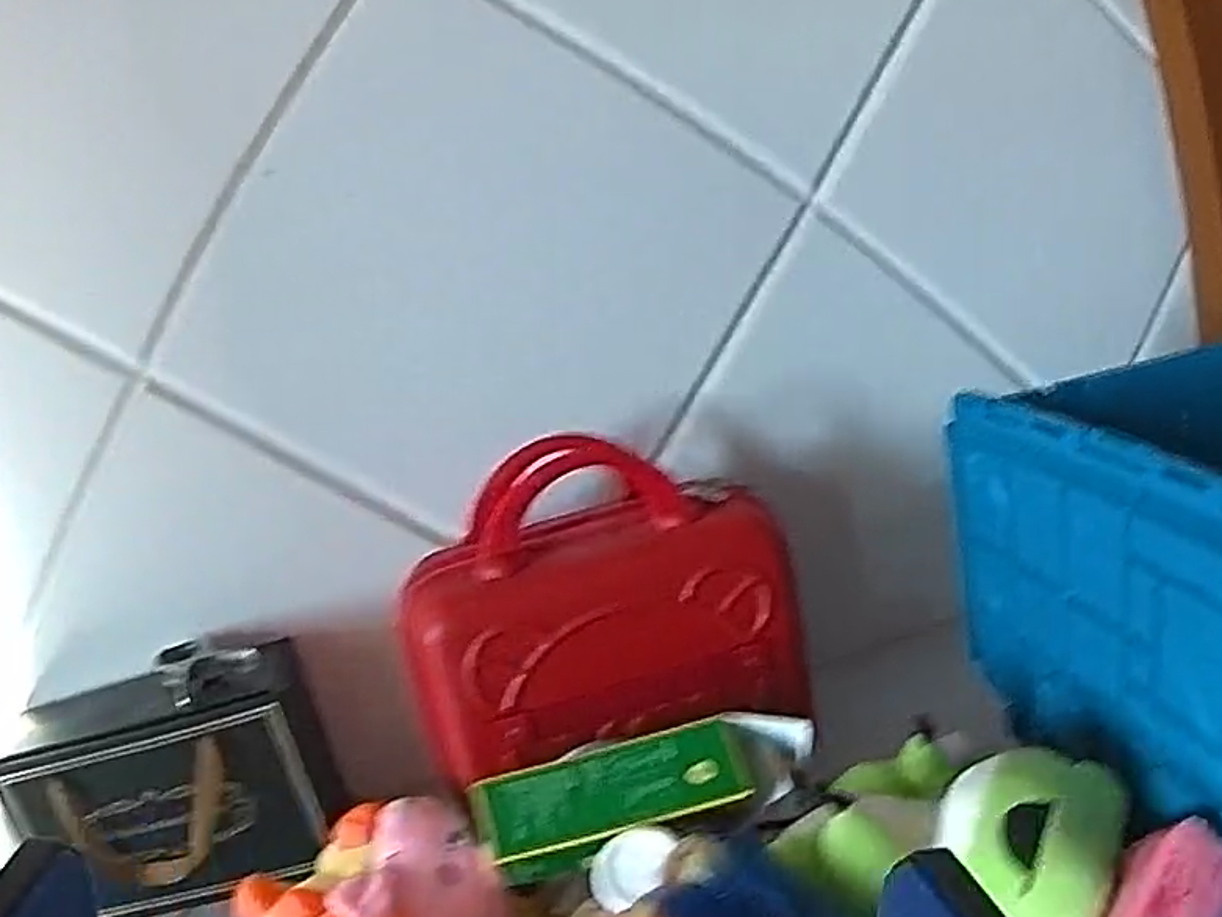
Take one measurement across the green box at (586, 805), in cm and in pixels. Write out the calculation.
True size ≈ 16.0 cm
Edges: (485, 840), (744, 753)
Size in the image = √((744 - 485)² + (840 - 753)²) = 273 px
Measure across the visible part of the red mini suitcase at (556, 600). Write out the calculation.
True size ≈ 28.6 cm
Edges: (399, 634), (786, 552)
Size in the image = √((786 - 399)² + (634 - 552)²) = 396 px
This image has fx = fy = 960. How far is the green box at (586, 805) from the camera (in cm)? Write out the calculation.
Distance from the camera = focal length × true size / size in the image = 960 × 16.0 / 273 = 56.3 cm
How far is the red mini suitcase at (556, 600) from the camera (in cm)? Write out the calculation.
Distance from the camera = focal length × true size / size in the image = 960 × 28.6 / 396 = 69.3 cm
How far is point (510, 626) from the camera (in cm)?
66.5
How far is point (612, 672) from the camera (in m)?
0.68
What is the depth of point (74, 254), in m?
0.71
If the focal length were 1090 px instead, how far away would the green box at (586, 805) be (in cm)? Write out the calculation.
Distance from the camera = focal length × true size / size in the image = 1090 × 16.0 / 273 = 63.9 cm
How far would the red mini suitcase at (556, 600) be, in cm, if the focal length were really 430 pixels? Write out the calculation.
Distance from the camera = focal length × true size / size in the image = 430 × 28.6 / 396 = 31.1 cm
